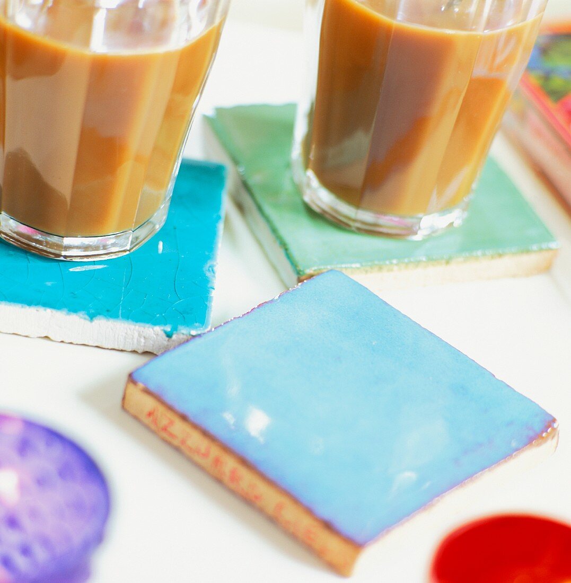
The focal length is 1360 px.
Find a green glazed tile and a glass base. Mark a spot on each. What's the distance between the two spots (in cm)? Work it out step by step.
Green glazed tile: at (370, 253), depth ≈ 47.6 cm
Glass base: at (375, 218), depth ≈ 48.6 cm
Difference in the image plane ≈ 1.3 cm
Depth difference = 48.6 − 47.6 = 1.0 cm
Straight-line distance = √(difference in the image plane² + depth difference²) = √(1.3² + 1.0²) = 1.6 cm
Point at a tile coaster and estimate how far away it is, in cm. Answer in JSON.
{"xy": [336, 414], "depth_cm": 39.6}
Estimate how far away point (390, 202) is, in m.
0.48
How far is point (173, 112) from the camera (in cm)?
43.3
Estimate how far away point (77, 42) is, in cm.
40.0
